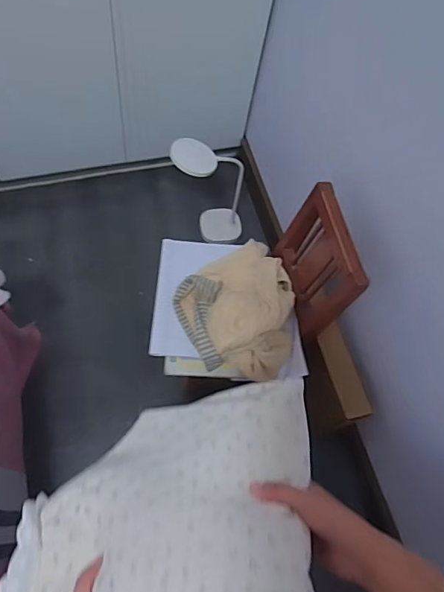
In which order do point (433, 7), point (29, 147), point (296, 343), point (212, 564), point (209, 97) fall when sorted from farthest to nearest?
point (209, 97) > point (29, 147) > point (296, 343) > point (433, 7) > point (212, 564)

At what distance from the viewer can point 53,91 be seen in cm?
128.5

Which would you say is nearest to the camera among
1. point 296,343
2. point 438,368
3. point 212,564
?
point 212,564

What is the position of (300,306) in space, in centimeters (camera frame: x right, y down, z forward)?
(18.5, 1.9, 111.1)

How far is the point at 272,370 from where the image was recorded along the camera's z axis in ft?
3.454

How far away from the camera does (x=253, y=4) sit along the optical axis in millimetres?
1343

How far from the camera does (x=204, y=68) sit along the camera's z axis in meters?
1.501

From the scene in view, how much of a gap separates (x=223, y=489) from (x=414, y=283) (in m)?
0.523

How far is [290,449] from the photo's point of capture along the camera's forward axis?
1.764ft

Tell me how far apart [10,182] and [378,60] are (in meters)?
1.282

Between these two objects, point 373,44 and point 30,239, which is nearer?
point 373,44

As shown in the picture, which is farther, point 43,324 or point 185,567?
point 43,324

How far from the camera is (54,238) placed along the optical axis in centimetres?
149.7

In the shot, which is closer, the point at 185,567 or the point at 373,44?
the point at 185,567

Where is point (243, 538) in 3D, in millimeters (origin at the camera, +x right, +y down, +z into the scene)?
(19, 220, 456)

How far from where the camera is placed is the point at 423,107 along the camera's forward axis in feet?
2.430

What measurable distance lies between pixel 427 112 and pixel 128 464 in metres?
0.694

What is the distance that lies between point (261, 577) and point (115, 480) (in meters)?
0.185

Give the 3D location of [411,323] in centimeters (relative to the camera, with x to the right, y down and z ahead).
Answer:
(34.3, 4.4, 86.2)

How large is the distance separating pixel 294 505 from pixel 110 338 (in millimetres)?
1060

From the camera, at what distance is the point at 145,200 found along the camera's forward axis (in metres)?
1.538

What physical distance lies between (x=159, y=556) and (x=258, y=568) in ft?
0.299

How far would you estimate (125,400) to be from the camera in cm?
142.1
